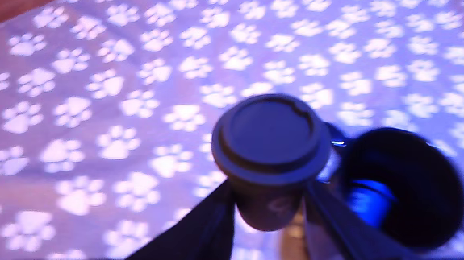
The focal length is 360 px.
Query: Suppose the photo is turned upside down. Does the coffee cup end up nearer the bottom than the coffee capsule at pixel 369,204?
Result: yes
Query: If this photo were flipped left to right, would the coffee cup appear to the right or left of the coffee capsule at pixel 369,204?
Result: right
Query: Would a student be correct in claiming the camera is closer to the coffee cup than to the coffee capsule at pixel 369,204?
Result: yes
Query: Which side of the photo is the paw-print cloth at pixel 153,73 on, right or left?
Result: left
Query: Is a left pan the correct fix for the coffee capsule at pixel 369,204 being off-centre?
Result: no
